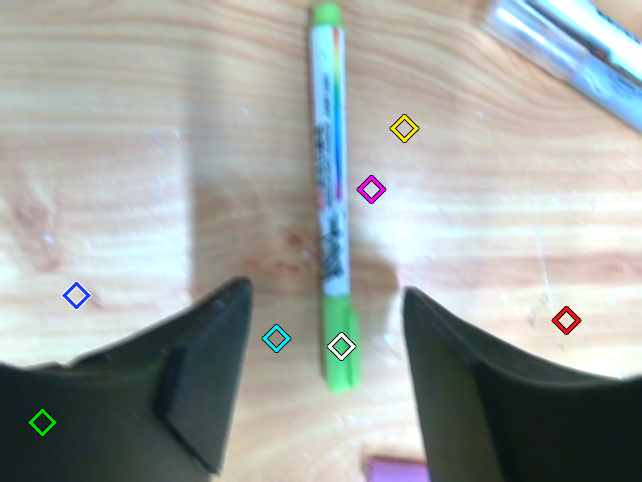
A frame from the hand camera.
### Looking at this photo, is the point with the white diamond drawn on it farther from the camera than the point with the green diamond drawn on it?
Yep.

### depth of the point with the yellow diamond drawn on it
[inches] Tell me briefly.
5.8 inches, roughly.

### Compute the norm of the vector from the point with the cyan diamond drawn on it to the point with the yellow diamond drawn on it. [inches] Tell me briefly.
3.8 inches or so.

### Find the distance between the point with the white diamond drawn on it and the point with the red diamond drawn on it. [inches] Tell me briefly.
Best guess: 4.1 inches.

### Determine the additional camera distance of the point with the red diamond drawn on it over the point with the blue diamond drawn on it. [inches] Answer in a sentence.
It's 1.1 inches deeper.

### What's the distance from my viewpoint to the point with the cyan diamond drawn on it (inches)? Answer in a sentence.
Its depth is about 6.3 inches.

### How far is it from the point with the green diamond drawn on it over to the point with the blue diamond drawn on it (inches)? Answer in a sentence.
They're about 4.5 inches apart.

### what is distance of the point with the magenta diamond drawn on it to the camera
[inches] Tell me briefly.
Estimated at 5.9 inches.

